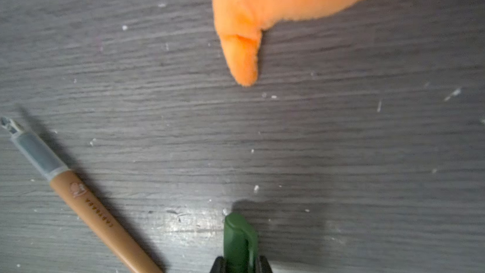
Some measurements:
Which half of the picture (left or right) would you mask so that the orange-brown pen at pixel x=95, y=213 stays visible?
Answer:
Right.
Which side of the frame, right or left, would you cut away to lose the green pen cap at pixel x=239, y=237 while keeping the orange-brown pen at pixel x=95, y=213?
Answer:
Right.
